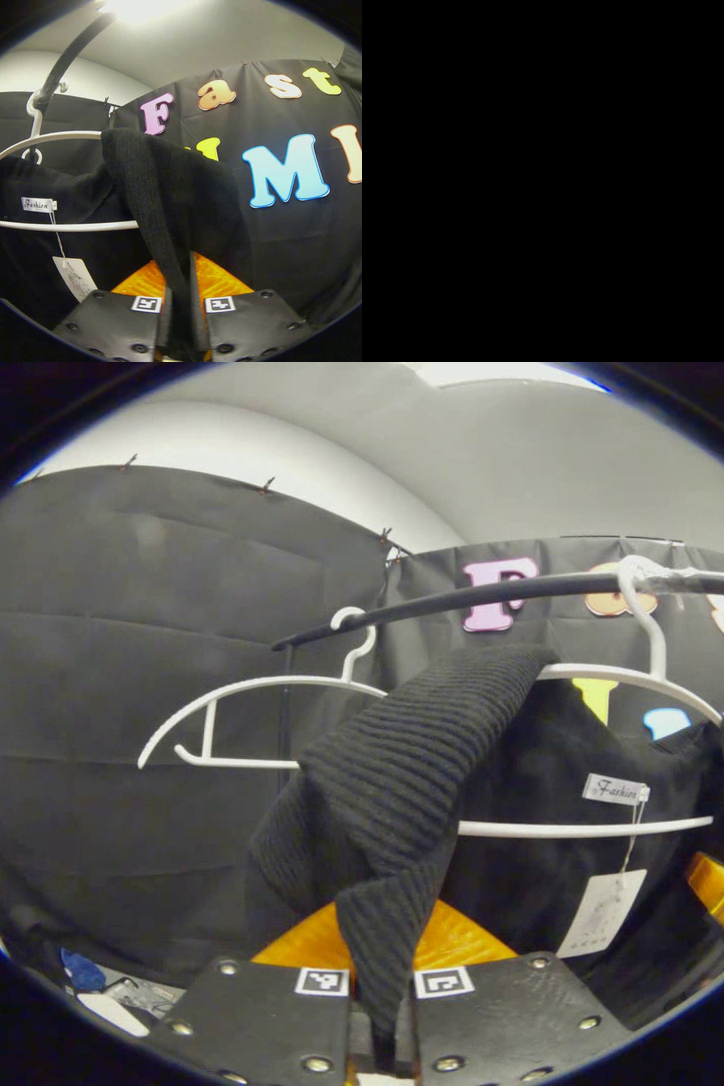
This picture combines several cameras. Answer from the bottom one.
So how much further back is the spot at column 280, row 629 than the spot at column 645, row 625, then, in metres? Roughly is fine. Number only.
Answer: 0.83
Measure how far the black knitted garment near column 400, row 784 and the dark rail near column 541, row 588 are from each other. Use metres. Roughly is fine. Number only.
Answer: 0.21
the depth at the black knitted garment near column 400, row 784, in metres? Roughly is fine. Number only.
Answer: 0.08
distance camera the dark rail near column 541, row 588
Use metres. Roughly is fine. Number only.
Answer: 0.19
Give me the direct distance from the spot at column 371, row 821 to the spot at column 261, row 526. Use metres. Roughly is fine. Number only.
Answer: 1.21
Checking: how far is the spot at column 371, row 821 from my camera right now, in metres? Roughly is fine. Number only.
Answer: 0.08
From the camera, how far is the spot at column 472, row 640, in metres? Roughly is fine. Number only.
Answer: 1.00
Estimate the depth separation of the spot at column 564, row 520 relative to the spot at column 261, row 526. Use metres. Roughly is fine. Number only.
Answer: 0.80
